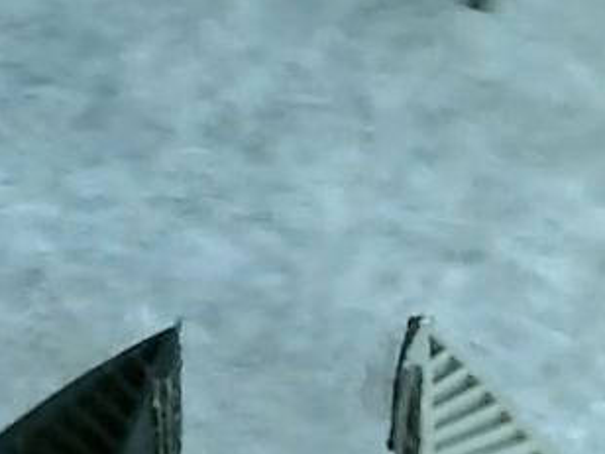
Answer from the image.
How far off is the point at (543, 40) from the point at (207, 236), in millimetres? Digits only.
58
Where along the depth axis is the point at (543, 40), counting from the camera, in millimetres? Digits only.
135
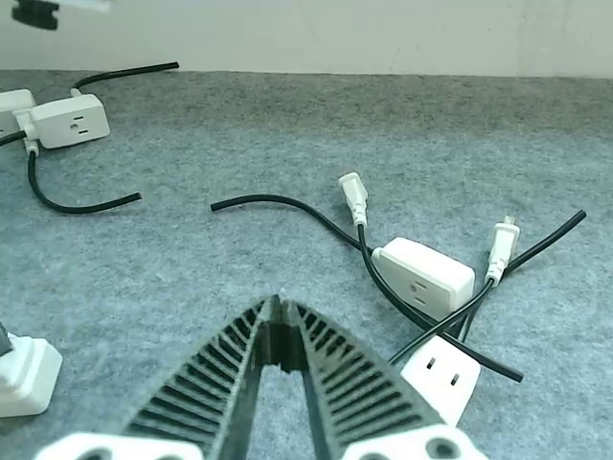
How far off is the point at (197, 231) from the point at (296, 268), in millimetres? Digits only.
68
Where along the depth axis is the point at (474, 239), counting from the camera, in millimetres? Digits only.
270
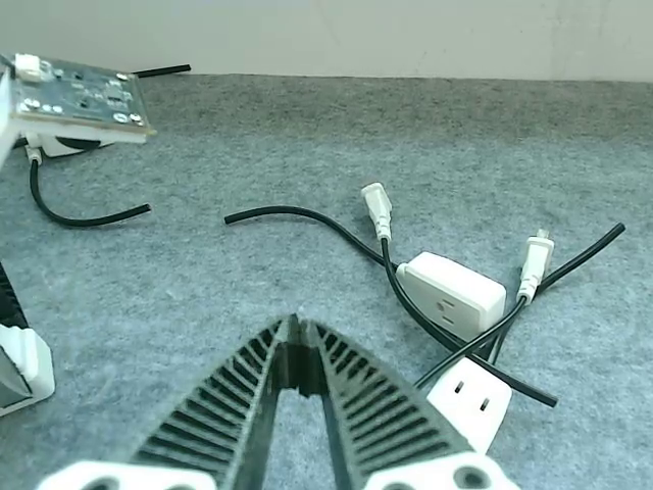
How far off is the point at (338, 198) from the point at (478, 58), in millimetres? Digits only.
219
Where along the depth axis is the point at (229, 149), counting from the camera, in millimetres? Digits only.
337
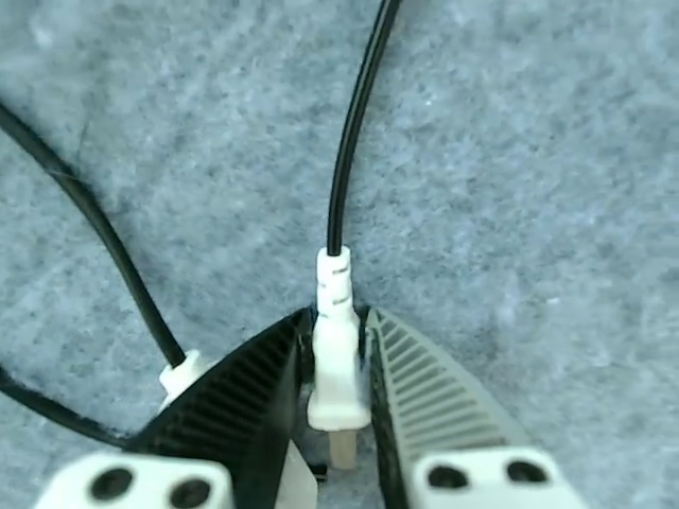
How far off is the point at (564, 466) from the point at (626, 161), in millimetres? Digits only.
92
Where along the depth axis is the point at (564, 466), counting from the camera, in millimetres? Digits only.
142
